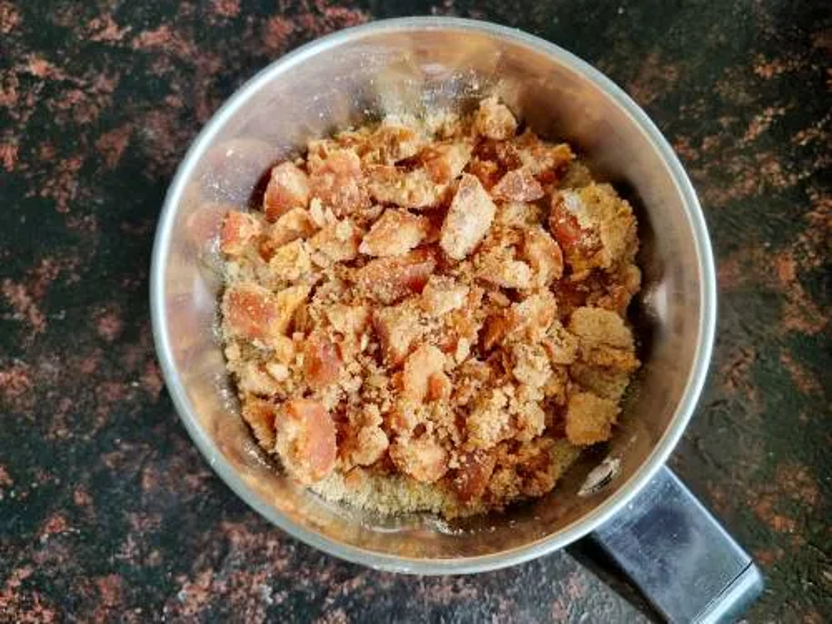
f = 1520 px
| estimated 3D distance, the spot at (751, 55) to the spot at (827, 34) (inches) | 0.7 |
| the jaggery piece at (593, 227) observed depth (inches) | 12.5 |
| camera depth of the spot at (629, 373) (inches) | 12.5 |
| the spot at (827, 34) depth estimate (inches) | 13.8 |
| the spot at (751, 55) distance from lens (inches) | 13.8 |
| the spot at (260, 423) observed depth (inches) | 12.4 |
